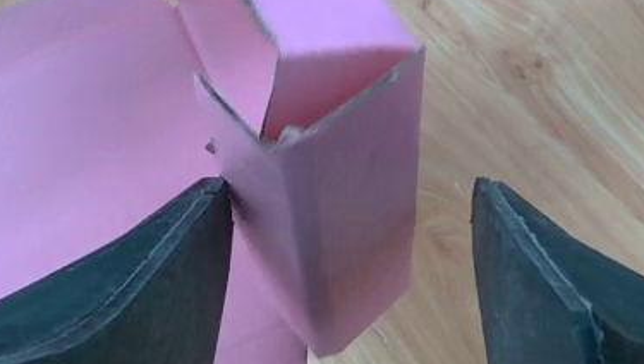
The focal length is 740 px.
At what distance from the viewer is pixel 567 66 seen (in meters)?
0.407

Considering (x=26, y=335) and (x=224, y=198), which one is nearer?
(x=26, y=335)

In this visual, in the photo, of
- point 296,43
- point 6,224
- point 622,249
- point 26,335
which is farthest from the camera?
point 622,249

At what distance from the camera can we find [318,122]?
116 millimetres

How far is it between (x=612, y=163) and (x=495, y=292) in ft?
0.963

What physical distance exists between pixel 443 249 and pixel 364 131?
281 millimetres

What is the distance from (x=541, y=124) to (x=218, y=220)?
11.80 inches

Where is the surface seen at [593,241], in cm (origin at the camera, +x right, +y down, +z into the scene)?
(14.0, 3.0, 37.7)

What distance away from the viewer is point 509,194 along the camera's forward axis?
0.428 feet

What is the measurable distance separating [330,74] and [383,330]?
0.964 feet

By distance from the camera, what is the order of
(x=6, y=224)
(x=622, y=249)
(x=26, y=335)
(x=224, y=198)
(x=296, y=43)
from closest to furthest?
1. (x=26, y=335)
2. (x=296, y=43)
3. (x=224, y=198)
4. (x=6, y=224)
5. (x=622, y=249)

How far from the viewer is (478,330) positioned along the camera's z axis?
1.240 feet

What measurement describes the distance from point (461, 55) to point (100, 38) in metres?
0.248

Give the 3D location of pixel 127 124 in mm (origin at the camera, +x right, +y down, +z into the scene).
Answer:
(-55, -17, 212)

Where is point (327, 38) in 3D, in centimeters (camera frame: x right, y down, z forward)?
(0.1, -2.2, 11.0)

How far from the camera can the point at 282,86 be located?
0.110 metres

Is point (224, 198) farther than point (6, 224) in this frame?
No

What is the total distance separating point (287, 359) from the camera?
171 millimetres

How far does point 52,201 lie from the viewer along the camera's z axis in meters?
0.201

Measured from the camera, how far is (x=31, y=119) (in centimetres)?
21.5

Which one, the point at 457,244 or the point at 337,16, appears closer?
the point at 337,16

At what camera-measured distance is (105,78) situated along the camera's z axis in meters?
0.221

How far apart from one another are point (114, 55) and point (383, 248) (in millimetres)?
114
